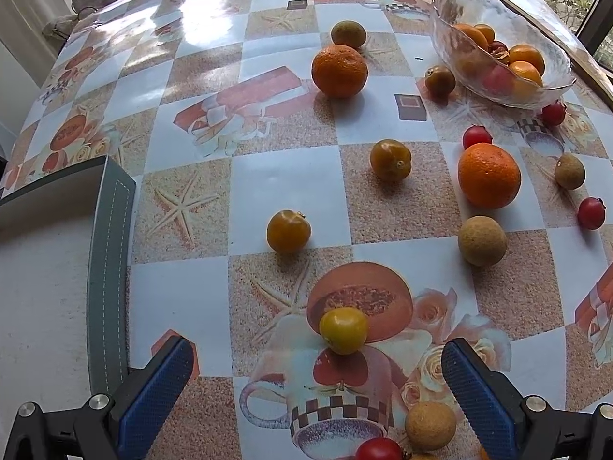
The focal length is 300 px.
Any idea how wide the small yellow tomato at <343, 327> is?
2.2 cm
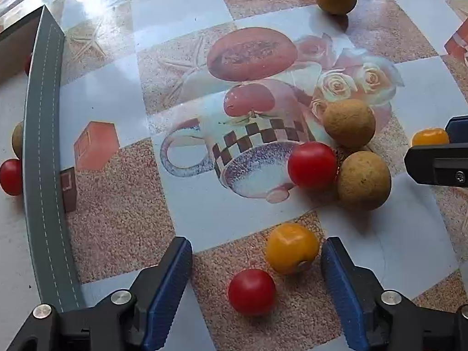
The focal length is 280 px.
Any idea how wide the yellow tomato at <292, 248> is?
2.0 cm
